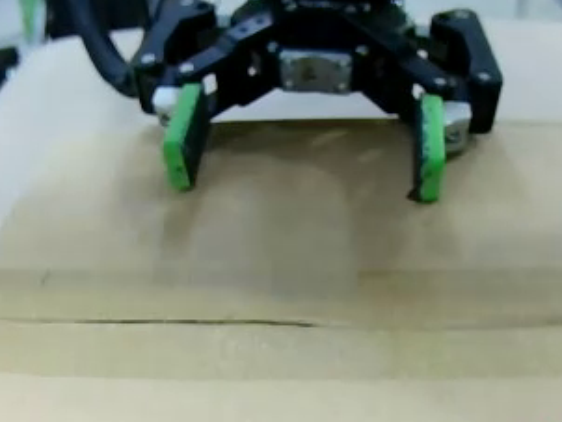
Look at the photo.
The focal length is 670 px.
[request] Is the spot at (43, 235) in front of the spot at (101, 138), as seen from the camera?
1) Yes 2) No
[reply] 1
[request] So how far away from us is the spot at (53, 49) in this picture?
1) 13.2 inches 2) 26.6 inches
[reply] 2
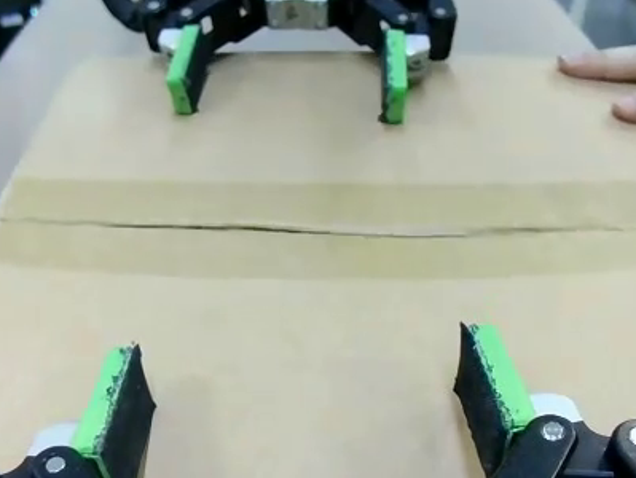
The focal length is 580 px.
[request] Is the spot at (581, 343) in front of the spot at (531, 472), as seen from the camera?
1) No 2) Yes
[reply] 1
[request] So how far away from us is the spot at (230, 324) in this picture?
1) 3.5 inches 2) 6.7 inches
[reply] 2
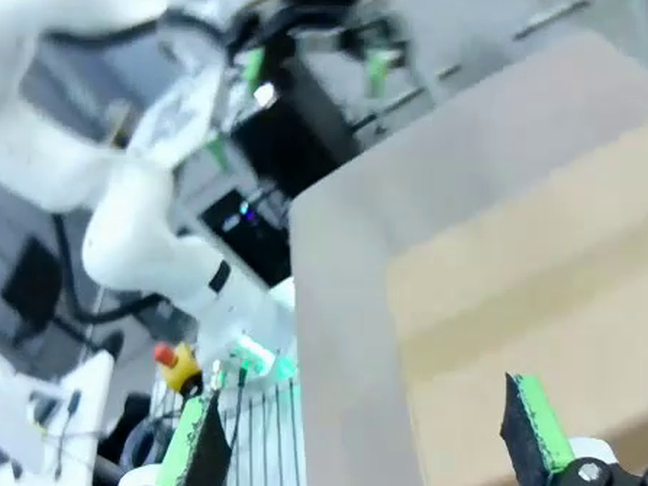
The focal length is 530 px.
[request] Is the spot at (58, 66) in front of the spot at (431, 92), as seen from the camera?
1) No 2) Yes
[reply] 1
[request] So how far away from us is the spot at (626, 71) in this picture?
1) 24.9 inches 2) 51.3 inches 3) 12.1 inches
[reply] 1
